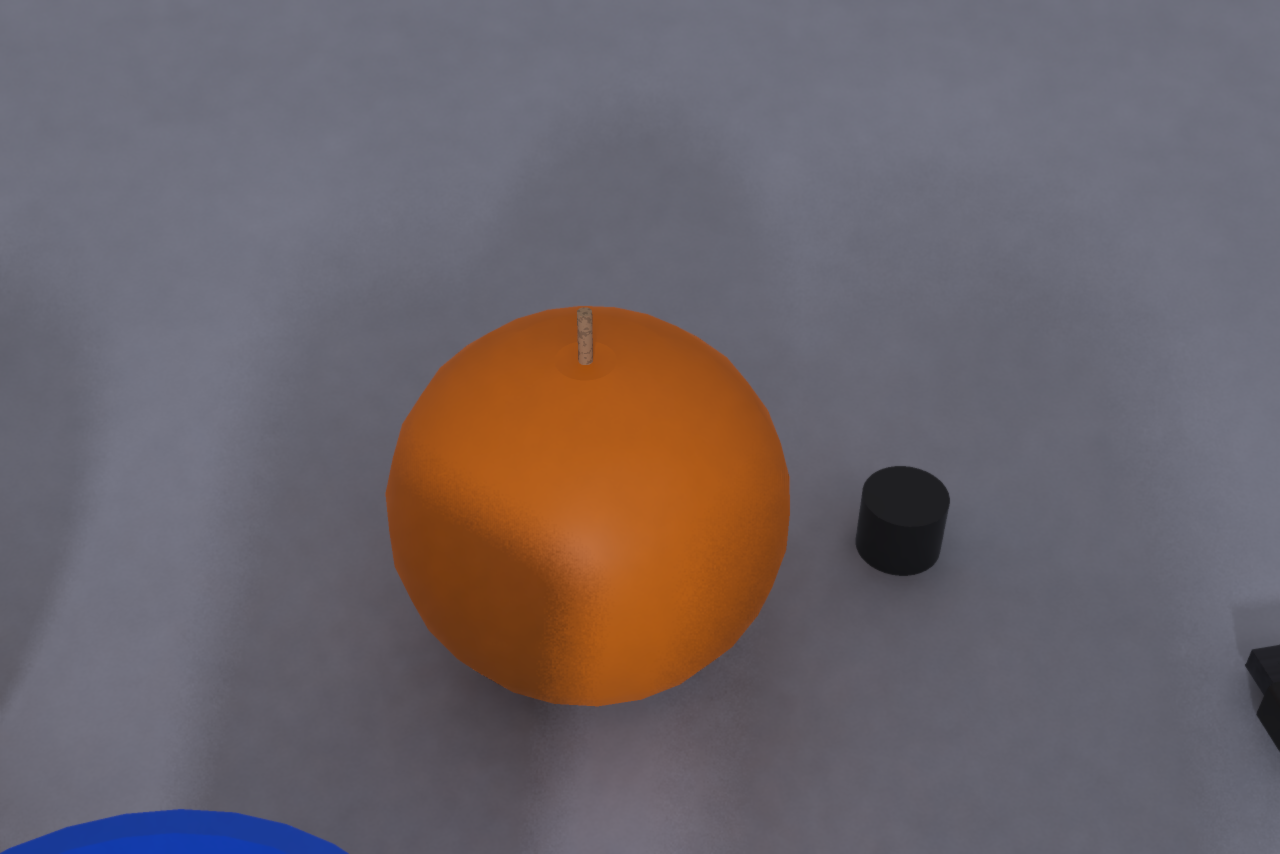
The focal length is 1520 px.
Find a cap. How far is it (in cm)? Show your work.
Position in the image: (902, 520)
Edge pixels: (893, 574), (911, 467)
Apparent span = sqrt((911 - 893)**2 + (574 - 467)**2) = 109 px
Actual span ~ 2.2 cm
Depth = focal length * actual span / apparent span = 1520 * 2.2 / 109 = 30.7 cm
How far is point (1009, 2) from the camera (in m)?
0.499
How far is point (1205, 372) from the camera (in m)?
0.358
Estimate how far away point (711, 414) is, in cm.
25.3
